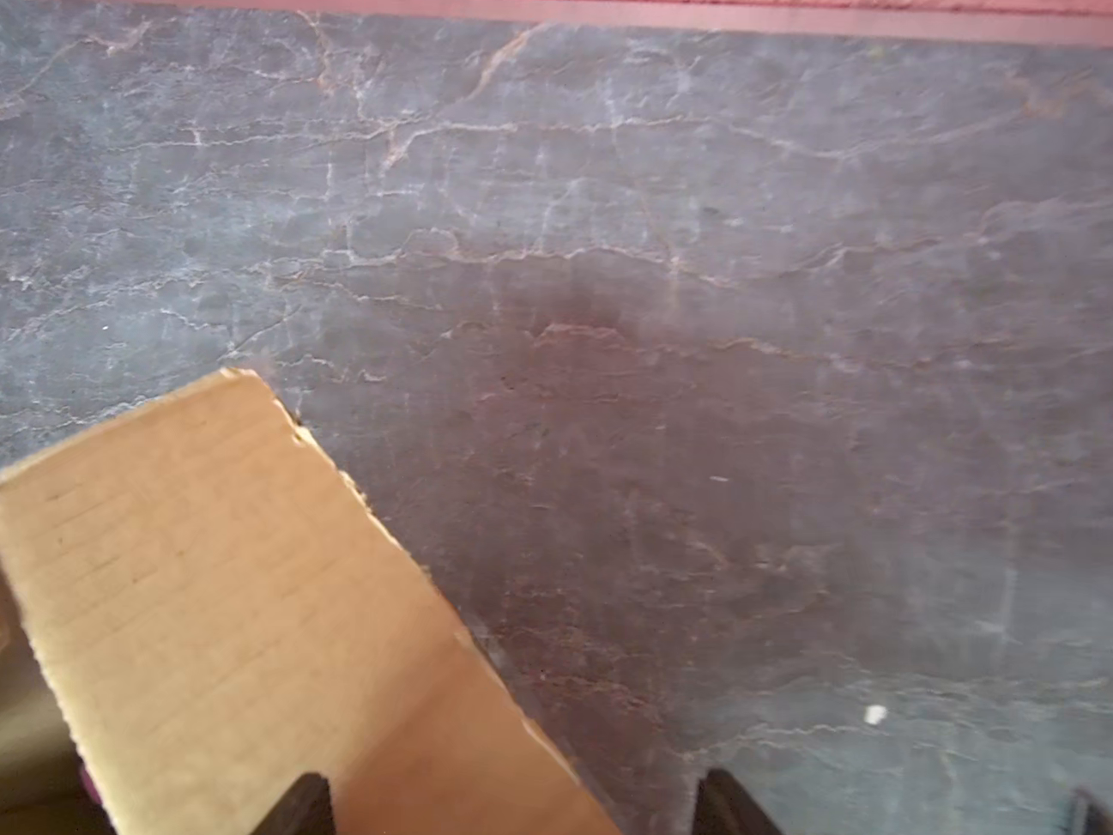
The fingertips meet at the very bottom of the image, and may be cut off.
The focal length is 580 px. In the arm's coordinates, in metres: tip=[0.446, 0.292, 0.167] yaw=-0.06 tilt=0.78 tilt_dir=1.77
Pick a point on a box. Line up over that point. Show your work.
Box: pixel (163, 611)
Spot straight below the gripper: (503, 806)
Error right in the picture ≈ -0.060 m
Error up in the picture ≈ 0.031 m
Picture right, in the arm's axes = (cos(yaw), sin(yaw)) = (cos(-0.06), sin(-0.06)) = (0.998, -0.060)
Picture up, in the arm's axes = (-sin(yaw), cos(yaw)) = (0.060, 0.998)
Move = error right × picture right + error up × picture up = -0.060 × (0.998, -0.060) + 0.031 × (0.060, 0.998) = (-0.058, 0.035) m
Goal = tip + move = (0.446, 0.292) + (-0.058, 0.035) = (0.388, 0.327) m
Distance to move = √((-0.058)² + 0.035²) = 0.068 m
Lined up to begin with (within 0.02 m)? 0.068 ≥ 0.02, so no
